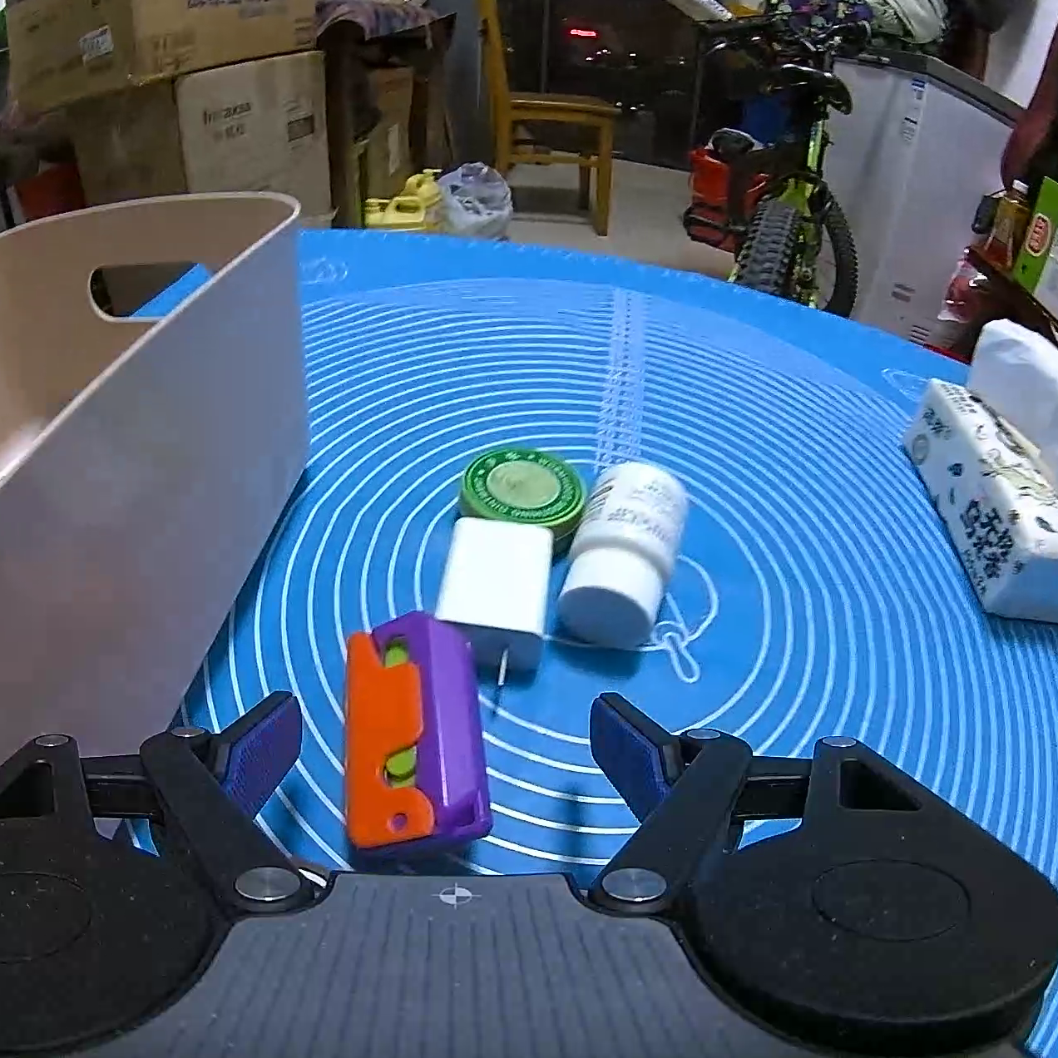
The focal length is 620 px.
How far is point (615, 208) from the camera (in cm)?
196.4
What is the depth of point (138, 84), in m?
0.527
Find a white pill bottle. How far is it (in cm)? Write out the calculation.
Location: (626, 541)
Endpoints: (572, 542), (673, 567)
Size in the image = √((673 - 572)² + (567 - 542)²) = 104 px
Actual size ≈ 3.5 cm
Depth = focal length · actual size / size in the image = 620 · 3.5 / 104 = 20.9 cm
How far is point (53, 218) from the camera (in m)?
0.217
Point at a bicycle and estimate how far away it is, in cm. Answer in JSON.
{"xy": [765, 204], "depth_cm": 54.1}
